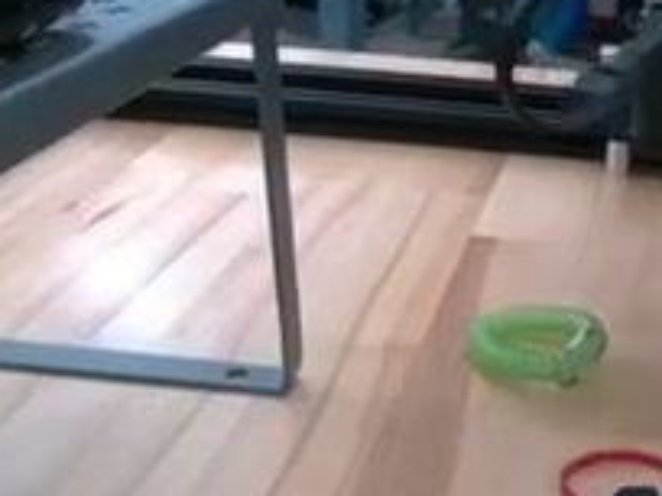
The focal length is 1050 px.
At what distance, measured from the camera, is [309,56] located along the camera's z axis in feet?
2.32

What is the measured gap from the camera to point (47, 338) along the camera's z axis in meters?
0.40

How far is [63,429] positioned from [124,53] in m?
0.16

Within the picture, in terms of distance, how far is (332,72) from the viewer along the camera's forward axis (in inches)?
25.97

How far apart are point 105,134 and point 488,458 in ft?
1.20

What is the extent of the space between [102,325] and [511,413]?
159mm

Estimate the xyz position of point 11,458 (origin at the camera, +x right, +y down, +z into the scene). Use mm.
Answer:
(-92, 64, 336)

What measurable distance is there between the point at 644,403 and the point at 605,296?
81 millimetres

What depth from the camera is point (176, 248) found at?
18.67 inches

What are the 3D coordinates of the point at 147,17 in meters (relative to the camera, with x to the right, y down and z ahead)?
(-0.038, -0.050, 0.251)

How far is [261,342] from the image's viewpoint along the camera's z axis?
39.4 cm

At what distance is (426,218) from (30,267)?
0.17 metres

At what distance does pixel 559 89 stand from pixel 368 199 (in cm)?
16.5

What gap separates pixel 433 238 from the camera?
47.8 cm

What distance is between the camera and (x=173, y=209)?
518mm

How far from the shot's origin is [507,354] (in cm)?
36.5

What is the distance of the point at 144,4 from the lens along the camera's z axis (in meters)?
0.26

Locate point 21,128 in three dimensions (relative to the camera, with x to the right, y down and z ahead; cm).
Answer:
(-5.1, -2.0, 20.1)
